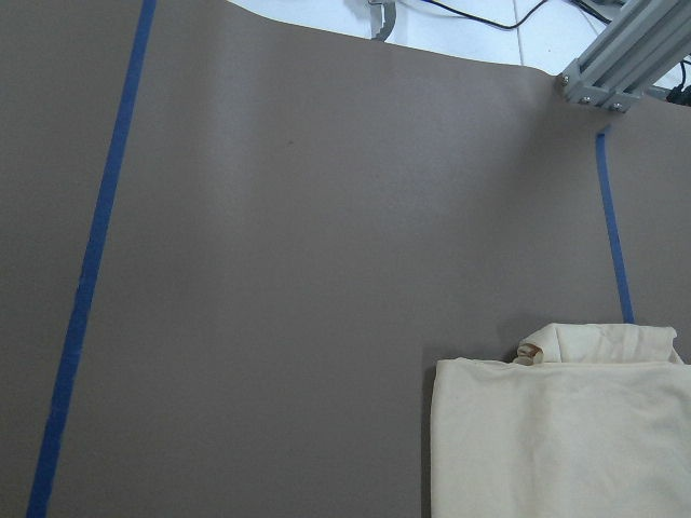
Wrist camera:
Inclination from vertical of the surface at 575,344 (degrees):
72
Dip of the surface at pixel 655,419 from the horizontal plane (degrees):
1
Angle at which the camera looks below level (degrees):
65
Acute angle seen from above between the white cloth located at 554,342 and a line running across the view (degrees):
2
